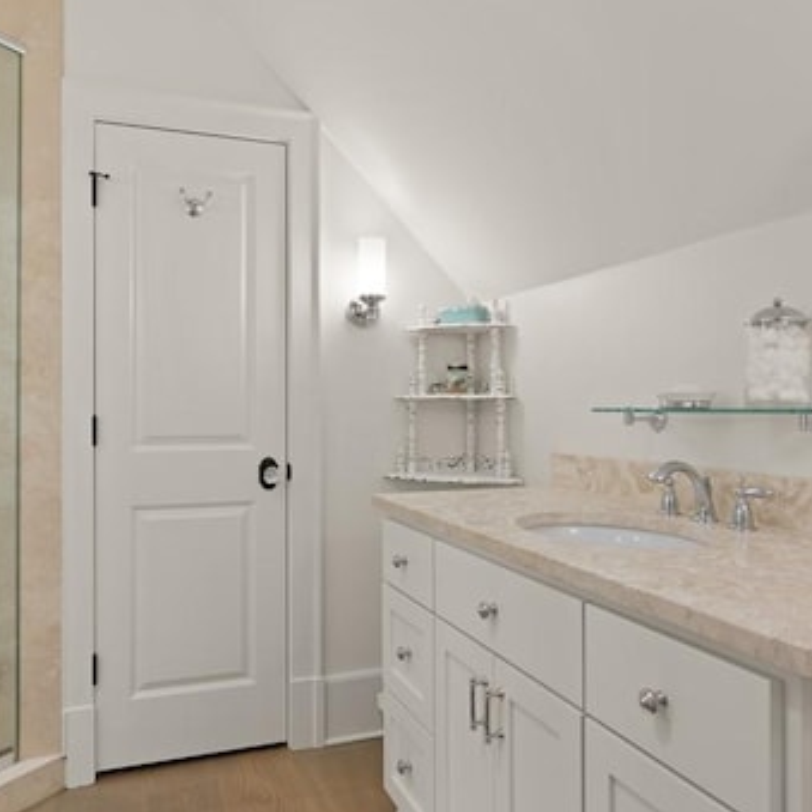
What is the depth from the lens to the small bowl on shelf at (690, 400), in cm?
176.9
